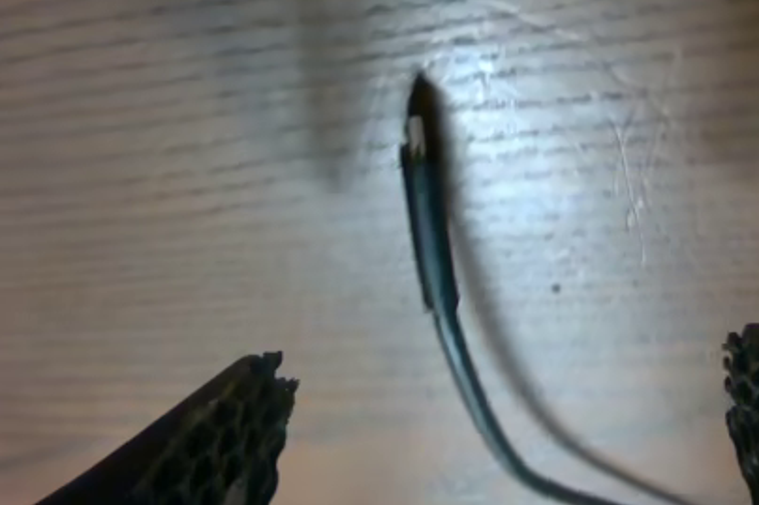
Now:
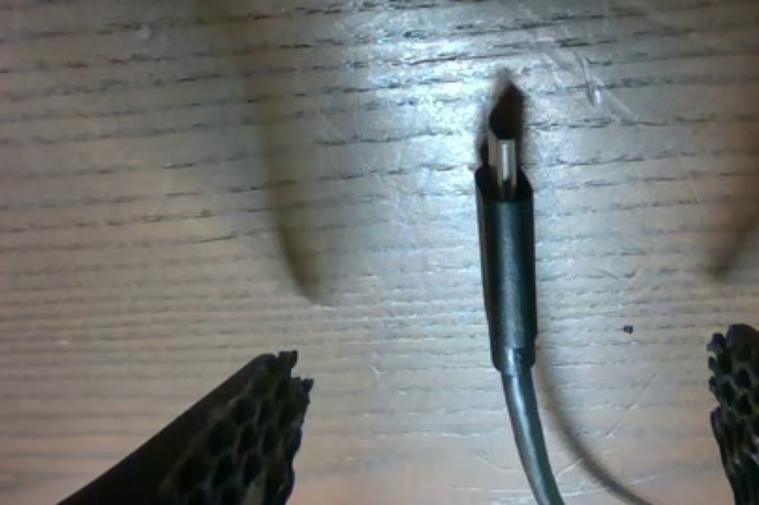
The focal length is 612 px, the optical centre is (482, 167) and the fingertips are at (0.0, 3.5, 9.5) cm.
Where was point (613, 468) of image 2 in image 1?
[573, 429]
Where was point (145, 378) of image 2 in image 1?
[159, 342]
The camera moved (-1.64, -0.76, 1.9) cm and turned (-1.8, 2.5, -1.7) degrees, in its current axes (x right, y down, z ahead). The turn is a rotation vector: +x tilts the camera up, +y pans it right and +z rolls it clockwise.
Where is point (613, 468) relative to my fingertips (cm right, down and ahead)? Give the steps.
In image 1: (573, 429)
Lens distortion: small
With the camera's turn undone = (573, 429) rotated by (1.8, -2.5, 1.7) degrees = (538, 407)
Parallax in x = 538 − 613 = -75 px
Pixels from centre = 538 − 482 = 56 px
Depth = (focal length × move right − pixels from centre × move ahead) / parallax = (612 × (-1.64) − 56 × 1.9) / (-75) = (-1003.68 − 106.4) / (-75) = -1110.08 / (-75) = 14.8 cm
Right of the camera = (x − centre x) × depth / focal length = (613 − 482) × 14.8 / 612 = 3.2 cm
Down from the camera = (y − centre y) × depth / focal length = (468 − 167) × 14.8 / 612 = 7.3 cm
From the fingertips = (right, down, depth) − fingertips = (3.2, 7.3, 14.8) − (0.0, 3.5, 9.5) = (3.2, 3.8, 5.3) cm
If I closed now, would that point be between the fingertips? no
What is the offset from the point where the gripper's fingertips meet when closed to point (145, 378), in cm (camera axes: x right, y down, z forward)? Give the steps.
In image 1: (159, 342)
Lens distortion: small
With the camera's turn undone = (159, 342) rotated by (1.8, -2.5, 1.7) degrees = (122, 315)
Parallax in y = 315 − 378 = -63 px
Pixels from centre = 315 − 167 = 148 px
Depth = (focal length × move down − pixels from centre × move ahead) / parallax = (612 × (-0.76) − 148 × 1.9) / (-63) = (-465.12 − 281.2) / (-63) = -746.32 / (-63) = 11.8 cm
Right of the camera = (x − centre x) × depth / focal length = (145 − 482) × 11.8 / 612 = -6.5 cm
Down from the camera = (y − centre y) × depth / focal length = (378 − 167) × 11.8 / 612 = 4.1 cm
From the fingertips = (right, down, depth) − fingertips = (-6.5, 4.1, 11.8) − (0.0, 3.5, 9.5) = (-6.5, 0.6, 2.3) cm
If I closed now, would that point be between the fingertips? no
